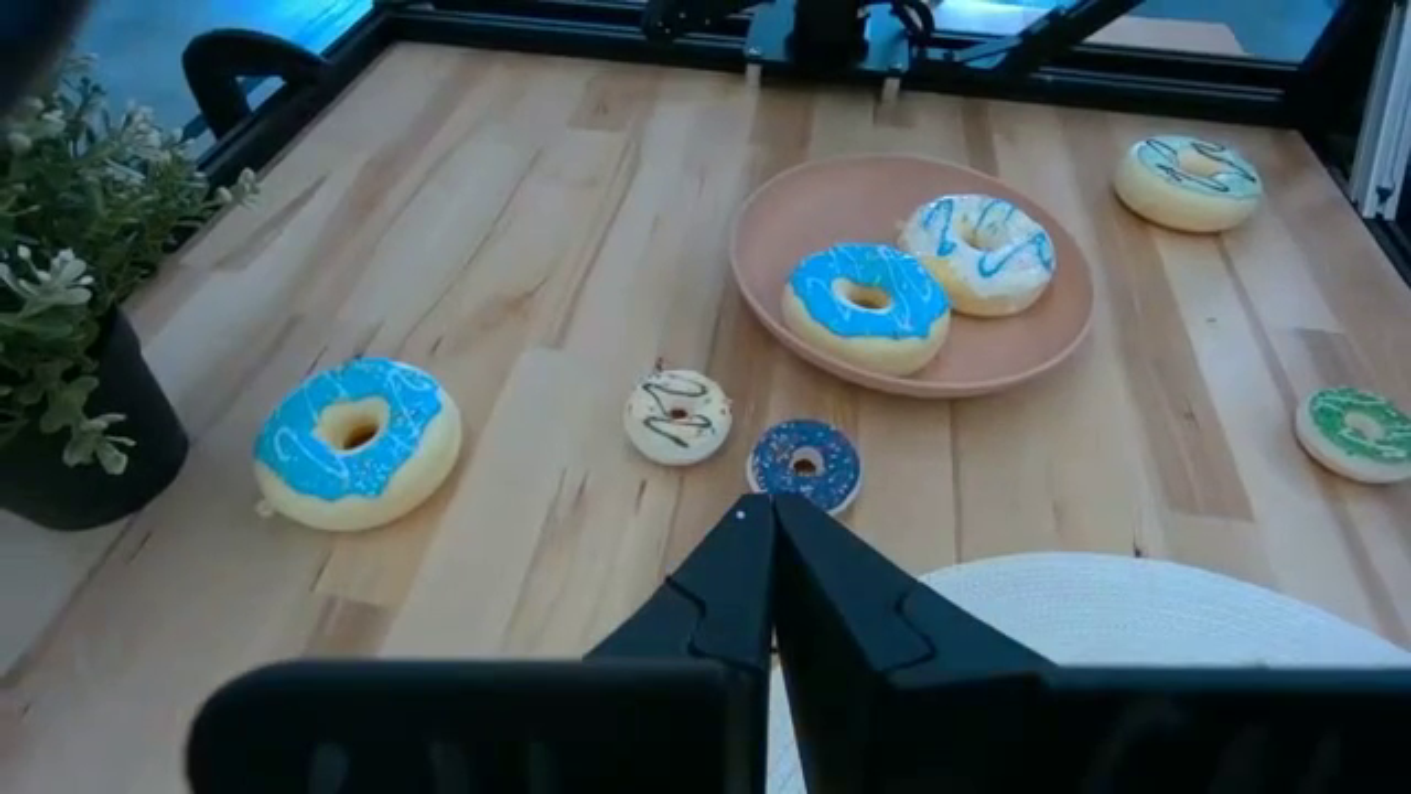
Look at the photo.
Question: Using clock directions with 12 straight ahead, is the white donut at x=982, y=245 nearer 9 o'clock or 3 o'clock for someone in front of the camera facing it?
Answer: 9 o'clock

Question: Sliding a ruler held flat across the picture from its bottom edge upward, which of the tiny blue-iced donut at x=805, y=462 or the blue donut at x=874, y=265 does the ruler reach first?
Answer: the tiny blue-iced donut

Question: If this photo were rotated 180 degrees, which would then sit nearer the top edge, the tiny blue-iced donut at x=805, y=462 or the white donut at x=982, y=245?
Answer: the tiny blue-iced donut

